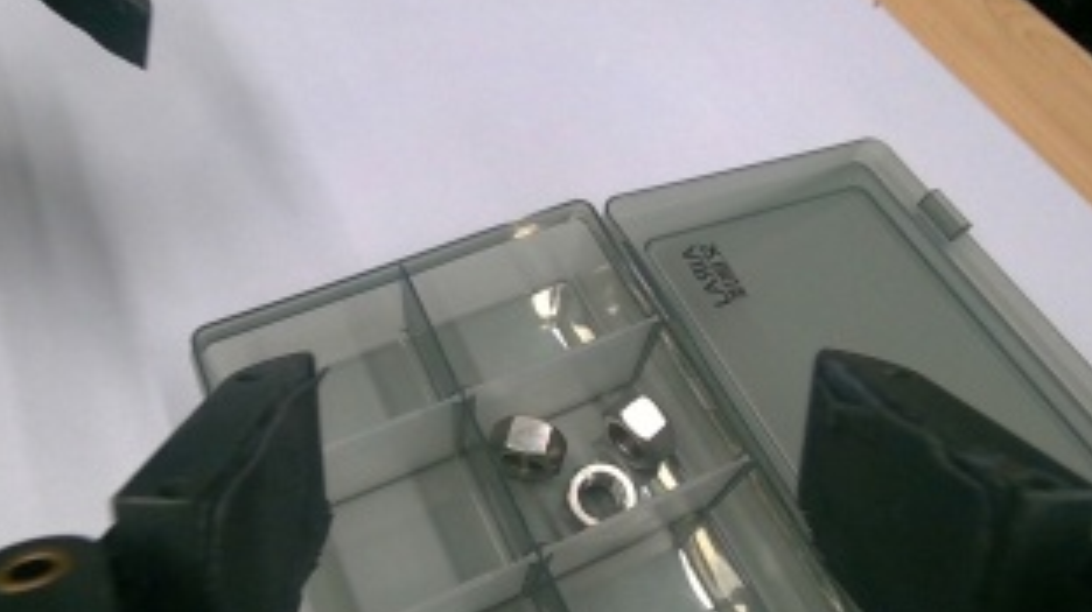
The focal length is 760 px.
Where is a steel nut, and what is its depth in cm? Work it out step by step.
Location: (530, 445)
Edge pixels: (495, 449), (565, 449)
Size in the image = 565 − 495 = 70 px
Real size ≈ 2.2 cm
Depth = focal length × real size ÷ size in the image = 760 × 2.2 ÷ 70 = 23.9 cm
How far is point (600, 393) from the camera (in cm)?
25.6
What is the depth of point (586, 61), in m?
0.336
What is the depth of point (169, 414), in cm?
25.0
